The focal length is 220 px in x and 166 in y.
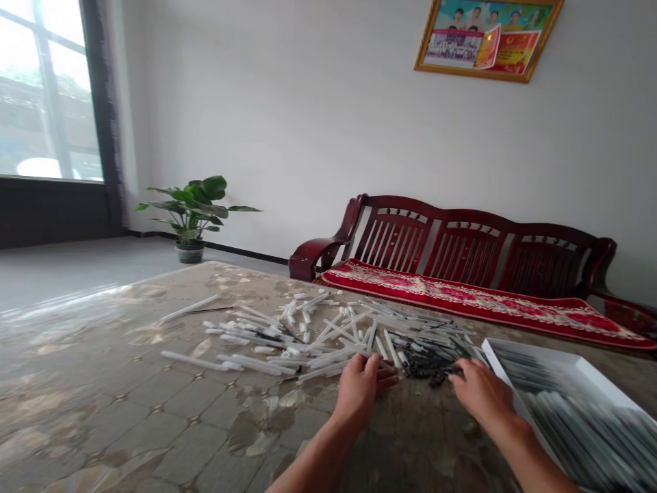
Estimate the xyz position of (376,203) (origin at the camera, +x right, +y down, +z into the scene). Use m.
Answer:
(0.330, -0.392, 1.438)

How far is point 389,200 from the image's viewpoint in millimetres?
1408

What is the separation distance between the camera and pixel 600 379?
0.343 metres

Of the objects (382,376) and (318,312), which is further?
(318,312)

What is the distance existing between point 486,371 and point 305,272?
0.840 metres

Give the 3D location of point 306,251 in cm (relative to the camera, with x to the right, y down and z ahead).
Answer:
(-8.8, 2.7, 107.4)

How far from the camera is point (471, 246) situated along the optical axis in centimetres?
124.7

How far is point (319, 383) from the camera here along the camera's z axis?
0.398 m

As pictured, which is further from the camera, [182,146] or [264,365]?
[182,146]

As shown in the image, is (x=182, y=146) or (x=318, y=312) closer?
(x=318, y=312)

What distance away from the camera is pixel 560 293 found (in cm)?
107.1

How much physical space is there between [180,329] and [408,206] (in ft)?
4.332

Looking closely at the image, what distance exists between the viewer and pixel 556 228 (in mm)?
1082

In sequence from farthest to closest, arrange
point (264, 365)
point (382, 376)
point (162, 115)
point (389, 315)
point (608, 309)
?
point (162, 115) → point (608, 309) → point (389, 315) → point (264, 365) → point (382, 376)

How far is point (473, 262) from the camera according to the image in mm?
1262

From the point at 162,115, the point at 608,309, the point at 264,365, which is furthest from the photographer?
the point at 162,115

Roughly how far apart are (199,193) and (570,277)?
2745mm

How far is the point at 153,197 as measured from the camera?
243.3 centimetres

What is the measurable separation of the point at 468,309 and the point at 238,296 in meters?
0.903

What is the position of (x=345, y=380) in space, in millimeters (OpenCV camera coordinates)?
(29, 272, 341)

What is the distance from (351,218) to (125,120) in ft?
6.294

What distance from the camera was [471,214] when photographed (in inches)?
49.80

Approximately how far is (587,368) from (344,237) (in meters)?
1.301
